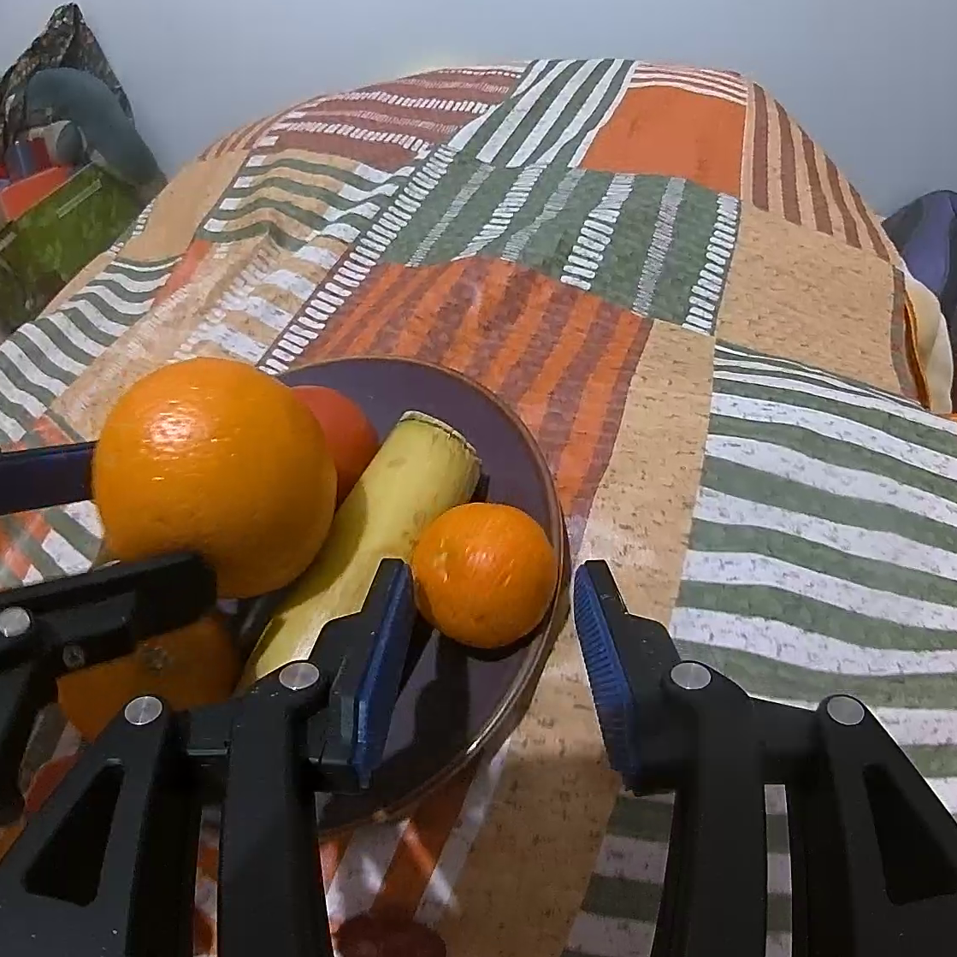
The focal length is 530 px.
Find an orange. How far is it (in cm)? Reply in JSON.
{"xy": [483, 567], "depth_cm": 12.0}
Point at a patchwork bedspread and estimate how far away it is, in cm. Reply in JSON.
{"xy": [630, 246], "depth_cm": 27.4}
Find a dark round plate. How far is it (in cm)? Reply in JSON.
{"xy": [463, 698], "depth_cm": 12.7}
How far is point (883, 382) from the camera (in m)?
0.235
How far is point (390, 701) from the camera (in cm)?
8.4
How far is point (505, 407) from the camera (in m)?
0.189
